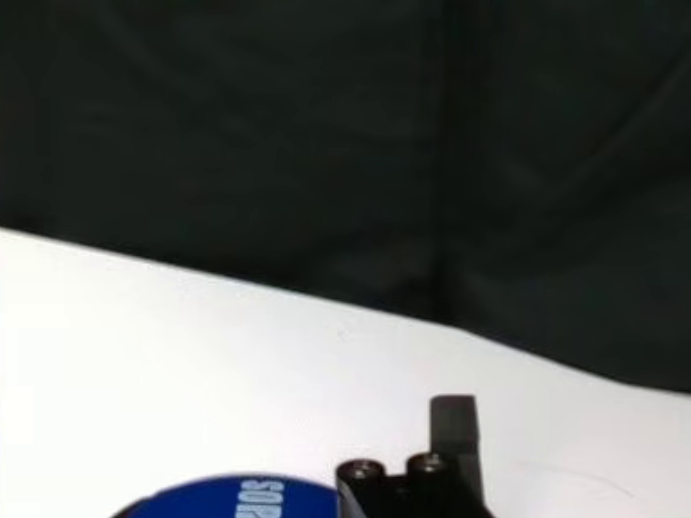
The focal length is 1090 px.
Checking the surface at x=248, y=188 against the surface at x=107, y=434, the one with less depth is the surface at x=107, y=434.
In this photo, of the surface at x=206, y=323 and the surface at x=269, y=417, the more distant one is the surface at x=206, y=323.
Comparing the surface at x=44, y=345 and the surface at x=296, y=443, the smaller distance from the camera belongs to the surface at x=296, y=443.
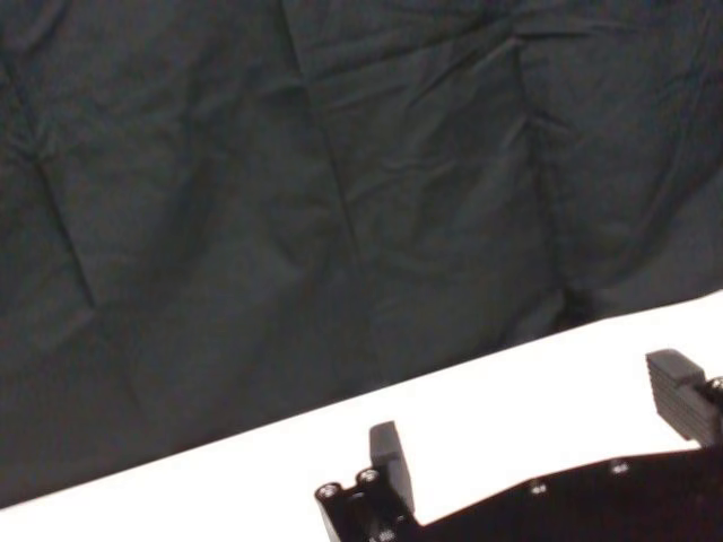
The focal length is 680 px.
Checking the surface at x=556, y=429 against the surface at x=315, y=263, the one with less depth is the surface at x=556, y=429.
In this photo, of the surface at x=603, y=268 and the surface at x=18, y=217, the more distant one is the surface at x=603, y=268.
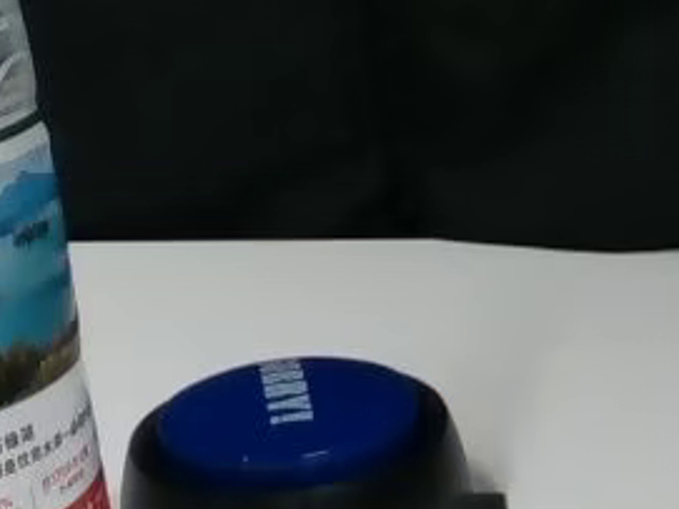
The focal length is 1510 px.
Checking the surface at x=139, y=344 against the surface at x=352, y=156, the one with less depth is the surface at x=139, y=344.
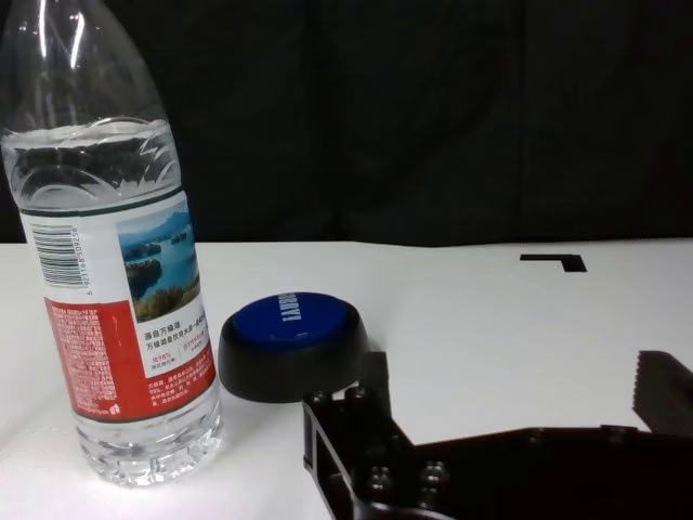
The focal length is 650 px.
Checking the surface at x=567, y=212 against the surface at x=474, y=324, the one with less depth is the surface at x=474, y=324.
